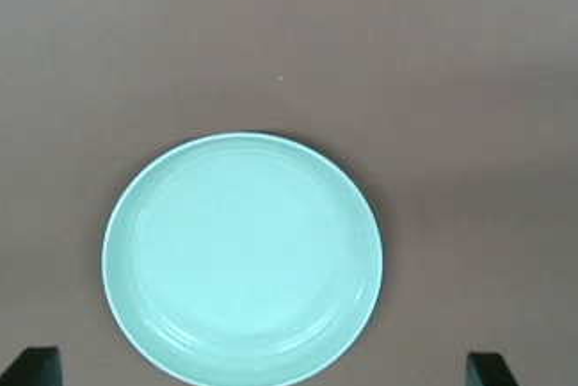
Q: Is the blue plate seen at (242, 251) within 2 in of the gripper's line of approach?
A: nope
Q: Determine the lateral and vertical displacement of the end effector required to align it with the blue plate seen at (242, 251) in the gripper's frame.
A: 4.0 cm to the left, 7.9 cm down
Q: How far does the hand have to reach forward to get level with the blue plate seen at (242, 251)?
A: 33.6 cm
